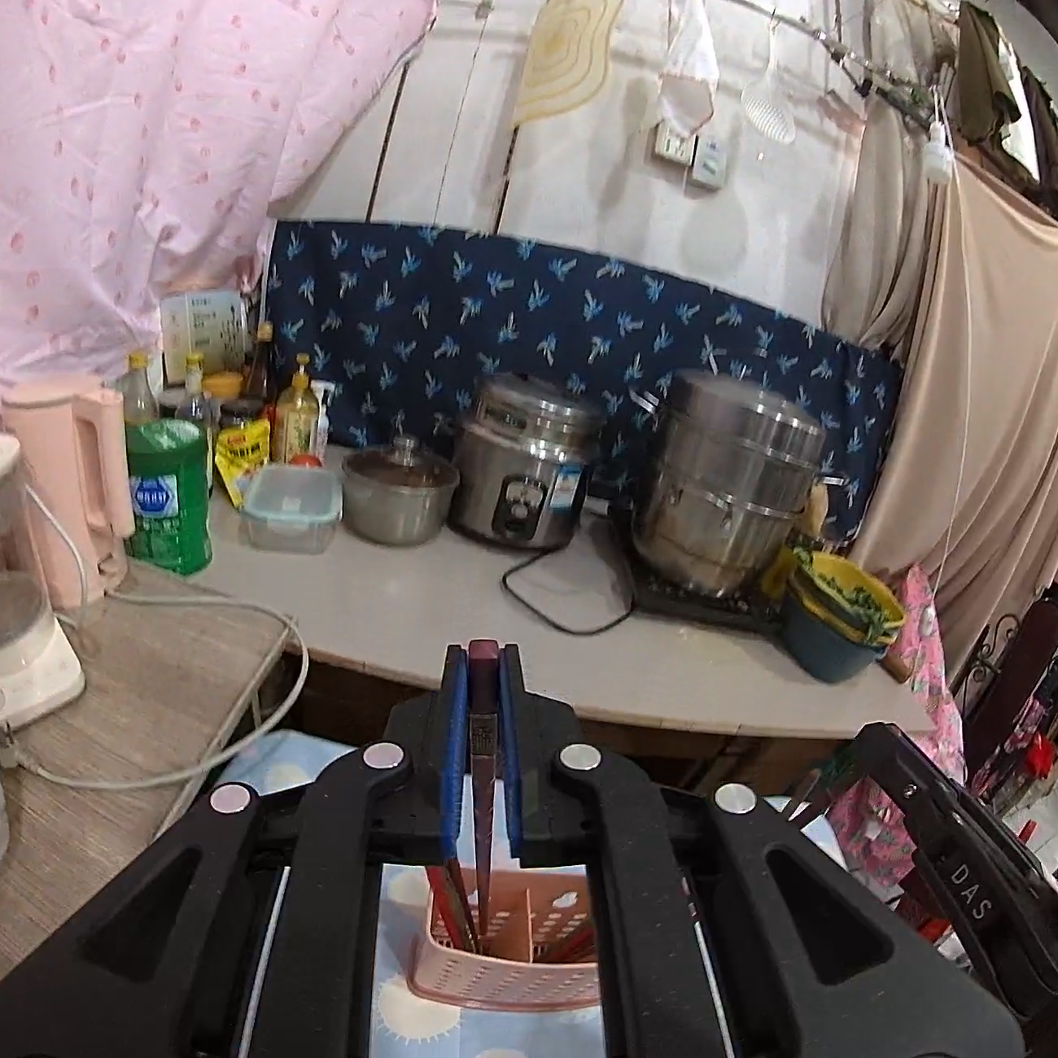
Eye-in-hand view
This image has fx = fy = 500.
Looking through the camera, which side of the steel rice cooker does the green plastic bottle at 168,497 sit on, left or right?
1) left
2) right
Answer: 1)
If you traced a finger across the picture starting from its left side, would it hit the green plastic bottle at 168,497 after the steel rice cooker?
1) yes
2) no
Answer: 2)
